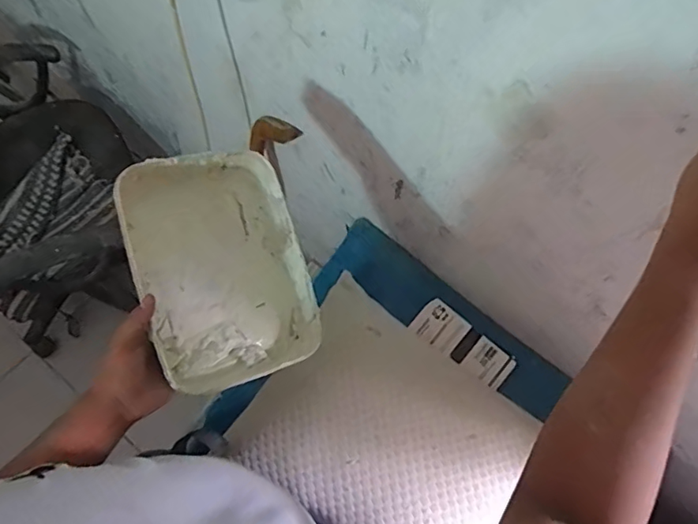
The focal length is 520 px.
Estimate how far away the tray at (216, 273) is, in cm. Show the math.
Edge pixels: (180, 155), (250, 381)
Physical span ≈ 28.6 cm
Apparent span = √((250 − 180)² + (381 − 155)²) = 237 px
Depth = focal length × physical span ÷ apparent span = 520 × 28.6 ÷ 237 = 62.8 cm
